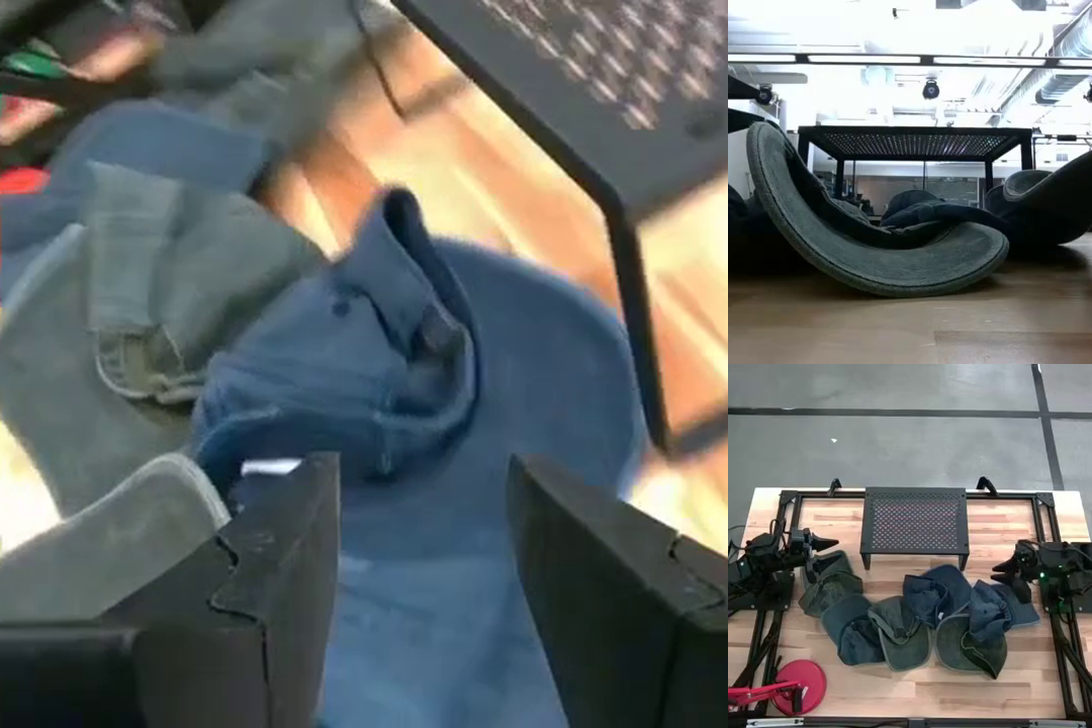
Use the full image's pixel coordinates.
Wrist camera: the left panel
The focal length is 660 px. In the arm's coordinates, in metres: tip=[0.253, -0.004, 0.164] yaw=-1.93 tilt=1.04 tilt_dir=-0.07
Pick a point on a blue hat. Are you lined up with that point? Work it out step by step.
Blue hat: pixel (417, 385)
Going straight down, the gripper lands at: (609, 664)
Gap right in the image ≈ -0.062 m
Gap up in the image ≈ 0.128 m
Image right, in the arm's axes = (cos(yaw), sin(yaw)) = (cos(-1.93), sin(-1.93)) = (-0.352, -0.936)
Image up, in the arm's axes = (-sin(yaw), cos(yaw)) = (0.936, -0.352)
Move = gap right × image right + gap up × image up = -0.062 × (-0.352, -0.936) + 0.128 × (0.936, -0.352) = (0.142, 0.013) m
New position = tip + move = (0.253, -0.004) + (0.142, 0.013) = (0.395, 0.009) m
Distance to move = √(0.142² + 0.013²) = 0.143 m
Lined up (within 0.02 m)? 0.143 ≥ 0.02, so no
